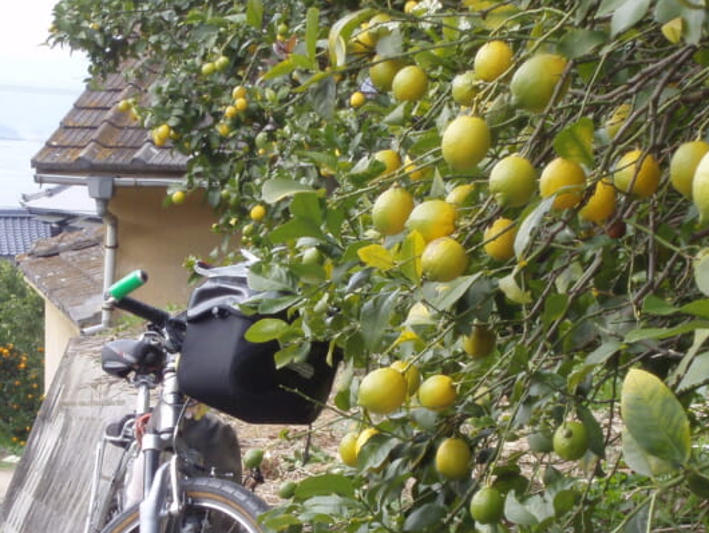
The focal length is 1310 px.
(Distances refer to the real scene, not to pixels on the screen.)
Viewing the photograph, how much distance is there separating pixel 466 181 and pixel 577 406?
387mm

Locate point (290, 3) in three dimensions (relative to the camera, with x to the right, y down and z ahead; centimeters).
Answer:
(-24, -99, 503)

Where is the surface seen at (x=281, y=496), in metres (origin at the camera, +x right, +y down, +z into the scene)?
(-0.15, 0.46, 2.63)

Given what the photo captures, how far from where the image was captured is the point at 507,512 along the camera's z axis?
1.92m

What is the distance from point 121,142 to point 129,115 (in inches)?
11.8

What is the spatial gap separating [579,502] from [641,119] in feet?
1.89

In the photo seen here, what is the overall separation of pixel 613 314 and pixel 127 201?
10967 mm

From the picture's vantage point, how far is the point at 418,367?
201 centimetres

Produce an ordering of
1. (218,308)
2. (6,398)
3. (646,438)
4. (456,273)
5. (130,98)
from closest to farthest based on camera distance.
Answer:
1. (646,438)
2. (456,273)
3. (218,308)
4. (130,98)
5. (6,398)

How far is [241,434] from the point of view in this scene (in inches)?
277

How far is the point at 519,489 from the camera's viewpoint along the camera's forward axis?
2.00 m

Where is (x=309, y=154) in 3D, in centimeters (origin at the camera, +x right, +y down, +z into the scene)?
(-9, -21, 252)

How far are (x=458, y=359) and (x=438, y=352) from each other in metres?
0.05

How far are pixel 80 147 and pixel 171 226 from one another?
121 cm

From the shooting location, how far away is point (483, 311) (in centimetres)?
190

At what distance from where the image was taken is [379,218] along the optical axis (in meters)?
1.98

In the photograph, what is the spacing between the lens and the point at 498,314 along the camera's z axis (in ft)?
6.57

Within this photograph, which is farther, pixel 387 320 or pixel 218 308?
pixel 218 308

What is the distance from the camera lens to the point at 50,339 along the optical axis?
1627cm

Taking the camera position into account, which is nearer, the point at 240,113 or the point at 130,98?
the point at 240,113

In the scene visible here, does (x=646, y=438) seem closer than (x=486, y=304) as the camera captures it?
Yes

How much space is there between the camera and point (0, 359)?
2438 cm

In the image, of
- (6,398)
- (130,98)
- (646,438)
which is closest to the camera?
(646,438)
